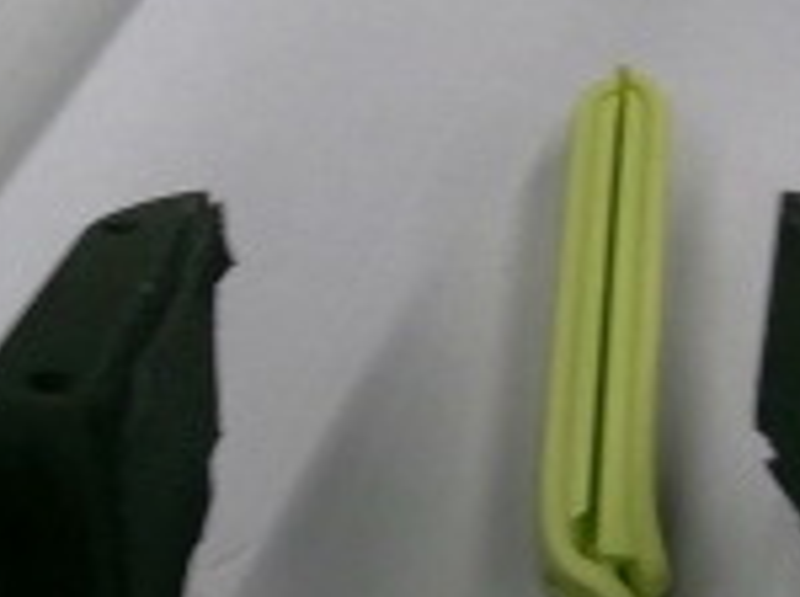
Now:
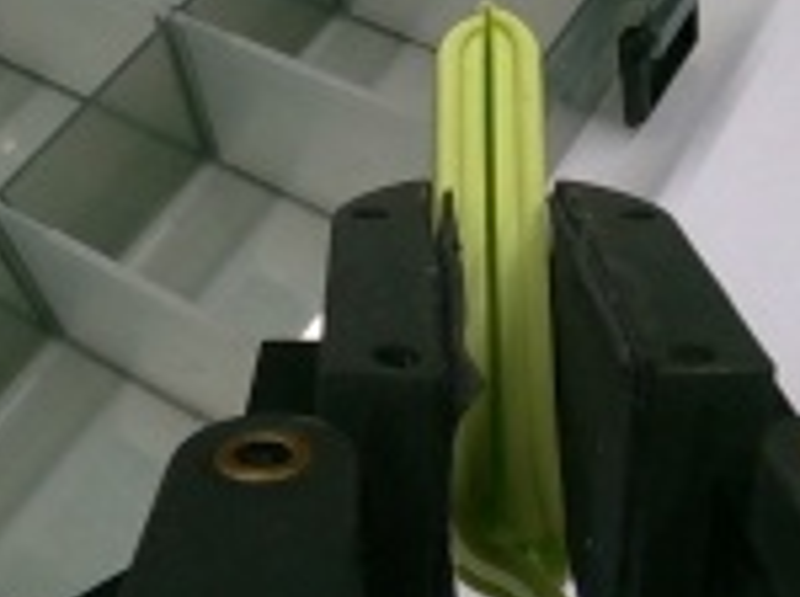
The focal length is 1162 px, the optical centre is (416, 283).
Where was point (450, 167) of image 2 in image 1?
moved
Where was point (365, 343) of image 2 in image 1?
on the gripper
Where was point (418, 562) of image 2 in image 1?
on the gripper
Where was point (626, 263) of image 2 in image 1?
on the gripper
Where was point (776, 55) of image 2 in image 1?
out of view
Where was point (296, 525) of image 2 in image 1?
on the gripper
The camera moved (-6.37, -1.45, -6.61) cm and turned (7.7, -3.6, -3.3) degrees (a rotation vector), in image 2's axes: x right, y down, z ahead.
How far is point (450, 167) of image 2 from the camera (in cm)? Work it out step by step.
Same point in image 1: it moved, so can't triangulate
Depth by eye ≈ 10.0 cm
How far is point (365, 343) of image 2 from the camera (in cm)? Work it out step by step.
Same point in image 1: it moves with the camera, so can't triangulate
Depth by eye ≈ 8.2 cm
